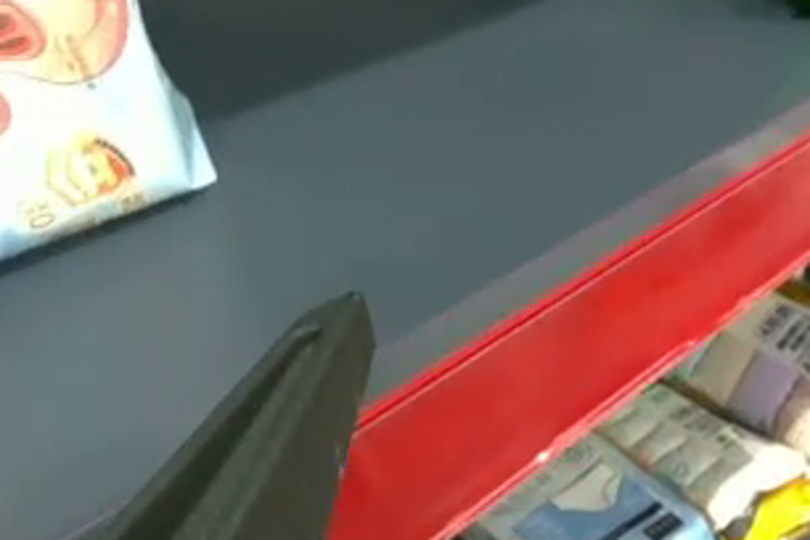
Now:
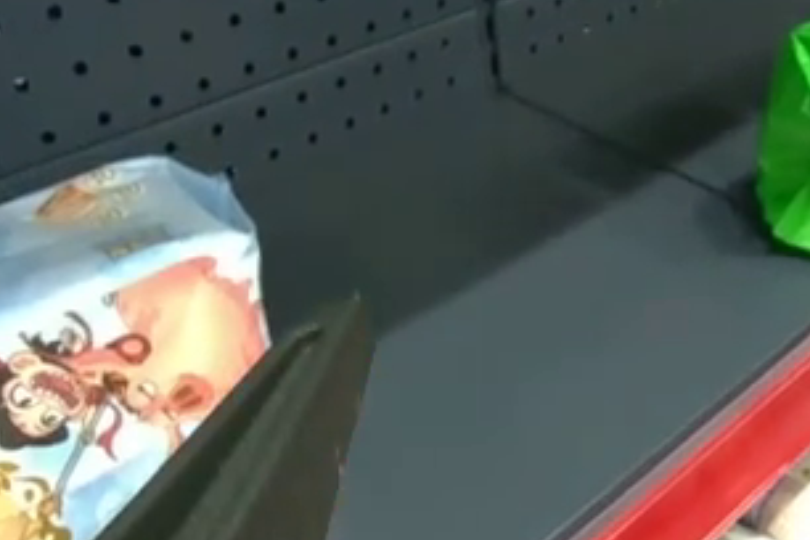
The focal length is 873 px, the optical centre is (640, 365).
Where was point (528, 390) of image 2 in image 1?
[497, 128]
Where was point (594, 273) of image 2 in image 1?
[584, 30]
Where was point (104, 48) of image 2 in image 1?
out of view
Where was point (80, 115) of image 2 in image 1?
out of view
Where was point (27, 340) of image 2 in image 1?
out of view
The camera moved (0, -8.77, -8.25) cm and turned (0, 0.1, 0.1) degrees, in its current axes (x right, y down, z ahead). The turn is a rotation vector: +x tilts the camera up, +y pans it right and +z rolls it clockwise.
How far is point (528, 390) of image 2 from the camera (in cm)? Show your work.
Match in image 1: (497, 128)
Lens distortion: small
With the camera's turn undone = (497, 128) rotated by (0, -0.1, -0.1) degrees = (495, 128)
Disparity in y = 128 - 390 = -262 px
Pixels from centre = 128 - 365 = -237 px
Depth = (focal length · move down - pixels from centre · move ahead) / disparity = (873 · (-8.77) - (-237) · (-8.25)) / (-262) = (-7656.21 - 1955.25) / (-262) = -9611.46 / (-262) = 36.7 cm
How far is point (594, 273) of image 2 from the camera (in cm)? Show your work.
Match in image 1: (584, 30)
Lens distortion: small
With the camera's turn undone = (584, 30) rotated by (0, -0.1, -0.1) degrees = (582, 30)
Disparity in y = 30 - 273 = -243 px
Pixels from centre = 30 - 365 = -335 px
Depth = (focal length · move down - pixels from centre · move ahead) / disparity = (873 · (-8.77) - (-335) · (-8.25)) / (-243) = (-7656.21 - 2763.75) / (-243) = -10419.96 / (-243) = 42.9 cm
